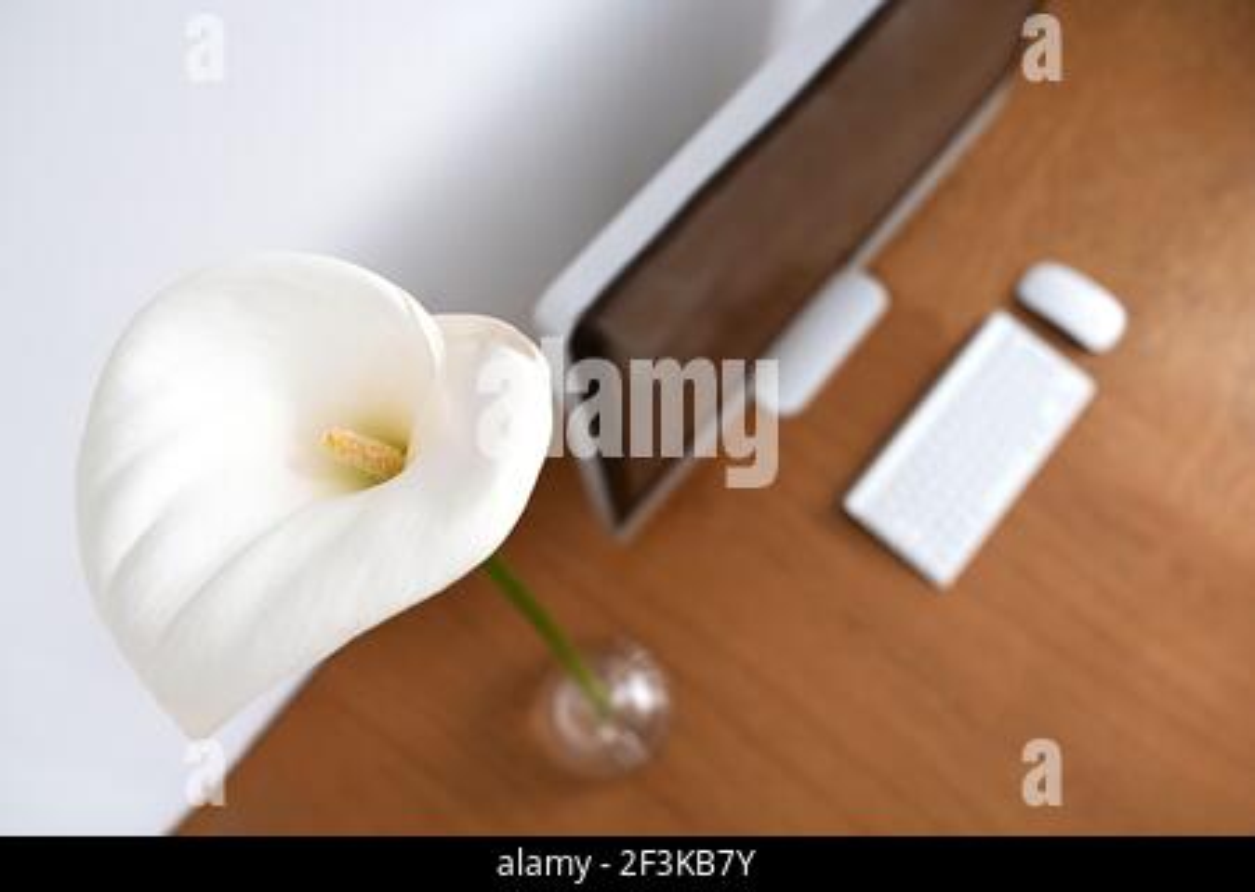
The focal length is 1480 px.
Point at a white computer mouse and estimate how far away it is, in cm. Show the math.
Position in the image: (1075, 305)
Edges: (1024, 274), (1119, 335)
Span in the image = sqrt((1119 - 1024)^2 + (335 - 274)^2) = 113 px
Real span: about 11.1 cm
Depth = focal length * real span / span in the image = 1480 * 11.1 / 113 = 145.4 cm
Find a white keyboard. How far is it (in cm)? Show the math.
Position in the image: (969, 450)
Edges: (893, 550), (1047, 347)
Span in the image = sqrt((1047 - 893)^2 + (550 - 347)^2) = 255 px
Real span: about 24.3 cm
Depth = focal length * real span / span in the image = 1480 * 24.3 / 255 = 141.0 cm
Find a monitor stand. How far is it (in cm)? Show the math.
Position in the image: (821, 341)
Edges: (765, 408), (871, 277)
Span in the image = sqrt((871 - 765)^2 + (408 - 277)^2) = 169 px
Real span: about 16.5 cm
Depth = focal length * real span / span in the image = 1480 * 16.5 / 169 = 144.5 cm
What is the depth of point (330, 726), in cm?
134.3
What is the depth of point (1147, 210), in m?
1.51
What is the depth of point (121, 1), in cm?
82.8
